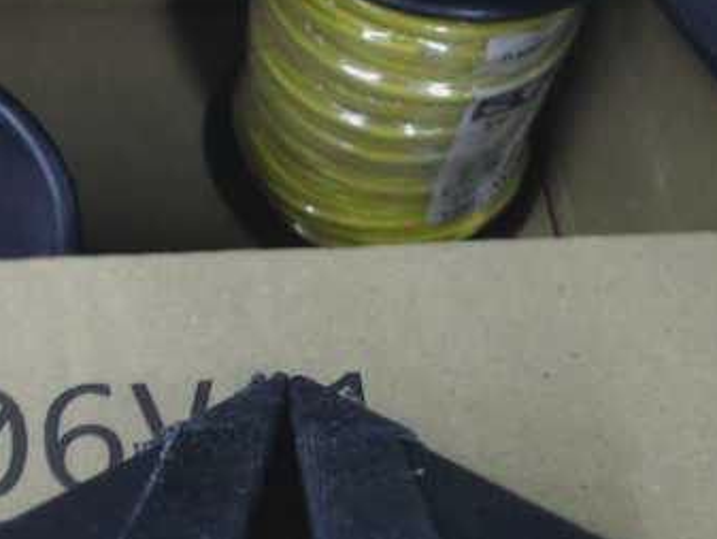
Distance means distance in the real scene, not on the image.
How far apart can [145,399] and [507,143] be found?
166mm

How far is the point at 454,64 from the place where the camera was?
0.28m

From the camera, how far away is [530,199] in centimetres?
34.3

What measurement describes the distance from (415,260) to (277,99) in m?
0.13

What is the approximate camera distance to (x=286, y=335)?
0.17 metres

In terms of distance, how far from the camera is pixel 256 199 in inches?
13.28

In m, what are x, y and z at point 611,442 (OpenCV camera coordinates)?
(0.032, 0.022, 0.175)

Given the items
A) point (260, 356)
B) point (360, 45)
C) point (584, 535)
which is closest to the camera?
point (584, 535)

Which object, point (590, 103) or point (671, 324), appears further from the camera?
point (590, 103)

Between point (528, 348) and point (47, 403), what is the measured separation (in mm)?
63

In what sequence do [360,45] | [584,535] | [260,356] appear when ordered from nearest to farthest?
1. [584,535]
2. [260,356]
3. [360,45]

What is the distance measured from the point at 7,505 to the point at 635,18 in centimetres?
18.8

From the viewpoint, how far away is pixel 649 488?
172 millimetres

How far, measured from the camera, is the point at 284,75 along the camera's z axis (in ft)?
0.98

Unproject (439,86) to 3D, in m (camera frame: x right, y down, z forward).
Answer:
(0.016, -0.037, 0.285)

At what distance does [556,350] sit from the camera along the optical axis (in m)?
0.18

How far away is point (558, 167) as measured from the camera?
33.6 cm

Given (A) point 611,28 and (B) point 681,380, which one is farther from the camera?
(A) point 611,28

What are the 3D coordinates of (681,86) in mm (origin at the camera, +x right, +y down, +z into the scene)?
(61, -35, 270)

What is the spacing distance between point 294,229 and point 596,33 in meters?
0.08

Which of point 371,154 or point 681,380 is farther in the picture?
point 371,154

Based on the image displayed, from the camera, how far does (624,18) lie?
297 millimetres
